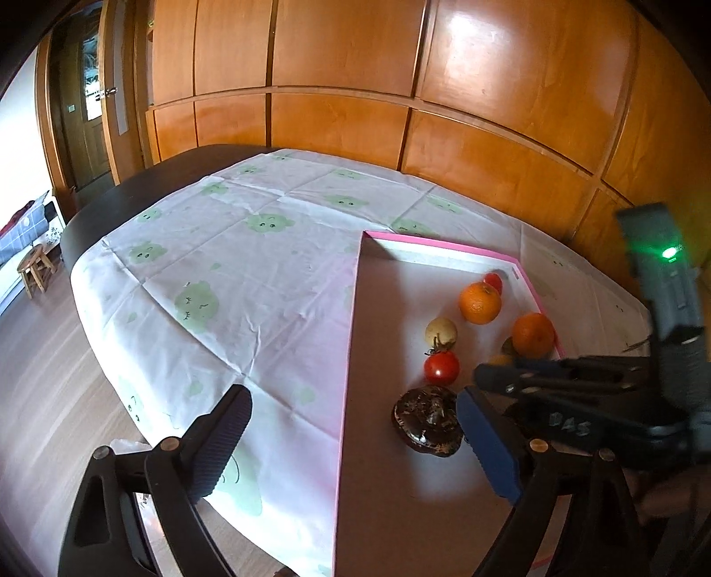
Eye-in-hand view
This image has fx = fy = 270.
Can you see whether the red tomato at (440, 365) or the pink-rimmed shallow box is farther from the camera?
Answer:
red tomato
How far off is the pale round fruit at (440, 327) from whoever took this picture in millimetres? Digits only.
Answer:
199
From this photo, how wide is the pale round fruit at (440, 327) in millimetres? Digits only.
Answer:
26
